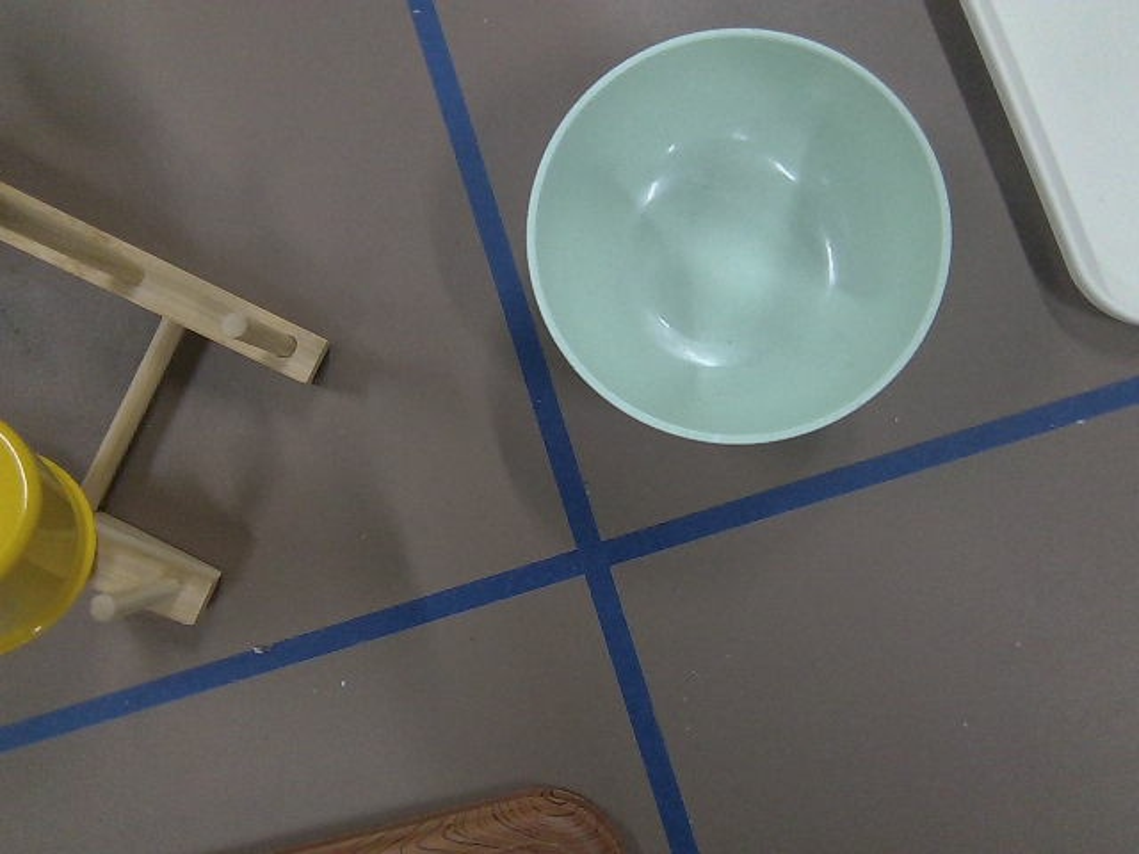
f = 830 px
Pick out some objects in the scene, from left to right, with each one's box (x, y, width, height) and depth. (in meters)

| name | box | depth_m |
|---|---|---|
| yellow cup | [0, 422, 96, 231] | 0.251 |
| wooden rack | [0, 183, 327, 441] | 0.305 |
| light green bowl | [527, 30, 423, 413] | 0.307 |
| white tray | [963, 0, 176, 324] | 0.310 |

